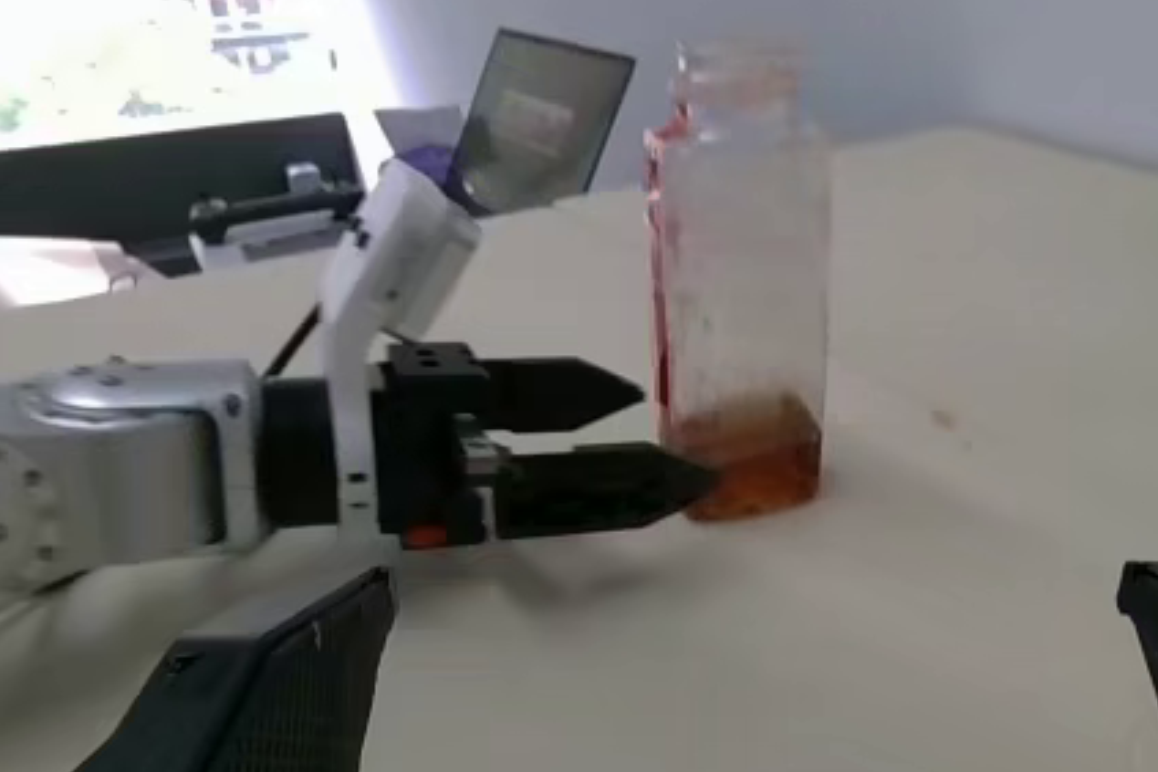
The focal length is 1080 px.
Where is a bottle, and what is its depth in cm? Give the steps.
Location: (740, 162)
Endpoints: (737, 42), (737, 516)
Size in the image = 516 - 42 = 474 px
Real size ~ 16.3 cm
Distance = focal length * real size / size in the image = 1080 * 16.3 / 474 = 37.1 cm
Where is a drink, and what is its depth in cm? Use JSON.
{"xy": [765, 444], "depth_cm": 39.0}
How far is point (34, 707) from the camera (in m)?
0.34
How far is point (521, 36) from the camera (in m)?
1.18
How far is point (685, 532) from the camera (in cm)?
40.6
